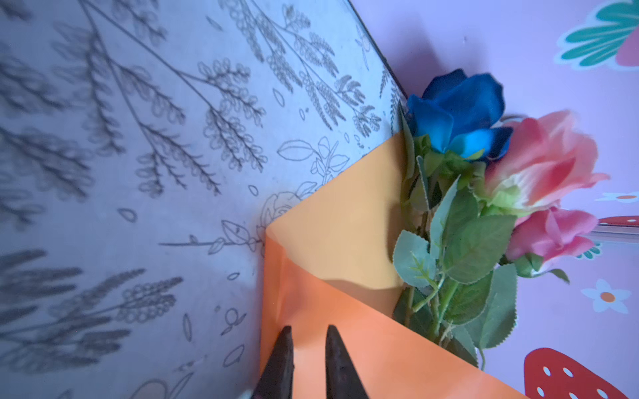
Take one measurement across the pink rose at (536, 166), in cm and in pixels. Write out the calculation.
Physical span ≈ 5.5 cm
Edge pixels: (518, 122), (552, 205)
Span in pixels = √((552 − 518)² + (205 − 122)²) = 90 px
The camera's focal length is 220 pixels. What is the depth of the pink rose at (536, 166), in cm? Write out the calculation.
Distance = focal length × physical span ÷ span in pixels = 220 × 5.5 ÷ 90 = 13.4 cm
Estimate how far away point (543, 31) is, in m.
0.147
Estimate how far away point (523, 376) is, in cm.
51.5
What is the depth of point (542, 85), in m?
0.185
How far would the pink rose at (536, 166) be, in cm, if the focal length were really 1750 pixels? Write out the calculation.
Distance = focal length × physical span ÷ span in pixels = 1750 × 5.5 ÷ 90 = 106.9 cm
